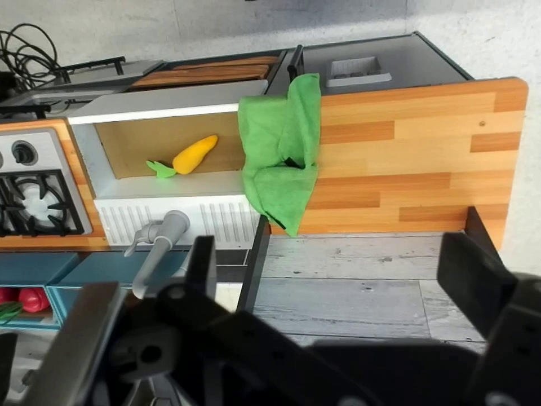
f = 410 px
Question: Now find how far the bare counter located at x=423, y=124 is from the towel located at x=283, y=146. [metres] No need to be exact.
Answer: 0.21

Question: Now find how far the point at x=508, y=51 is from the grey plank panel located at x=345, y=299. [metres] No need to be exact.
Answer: 0.86

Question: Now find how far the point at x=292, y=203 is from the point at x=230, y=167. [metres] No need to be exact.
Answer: 0.20

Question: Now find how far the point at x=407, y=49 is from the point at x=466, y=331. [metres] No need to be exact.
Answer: 0.60

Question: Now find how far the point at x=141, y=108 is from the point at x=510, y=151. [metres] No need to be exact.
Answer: 0.60

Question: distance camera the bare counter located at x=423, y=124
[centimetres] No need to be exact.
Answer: 61

